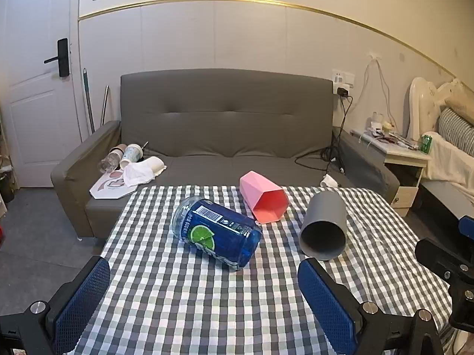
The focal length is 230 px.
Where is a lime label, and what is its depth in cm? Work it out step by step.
Position in the image: (217, 237)
Endpoints: (186, 214), (253, 249)
Apparent span = sqrt((253 - 186)^2 + (249 - 214)^2) = 76 px
Real span ≈ 9.8 cm
Depth = focal length * real span / apparent span = 230 * 9.8 / 76 = 29.7 cm
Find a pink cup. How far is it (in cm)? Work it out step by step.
Position in the image: (264, 201)
Endpoints: (247, 205), (279, 186)
Apparent span = sqrt((279 - 247)^2 + (205 - 186)^2) = 37 px
Real span ≈ 6.3 cm
Depth = focal length * real span / apparent span = 230 * 6.3 / 37 = 39.2 cm
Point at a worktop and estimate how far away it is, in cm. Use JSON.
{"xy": [204, 341], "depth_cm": 20.5}
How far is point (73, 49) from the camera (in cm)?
101.9
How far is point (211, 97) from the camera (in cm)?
108.4
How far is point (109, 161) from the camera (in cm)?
102.4
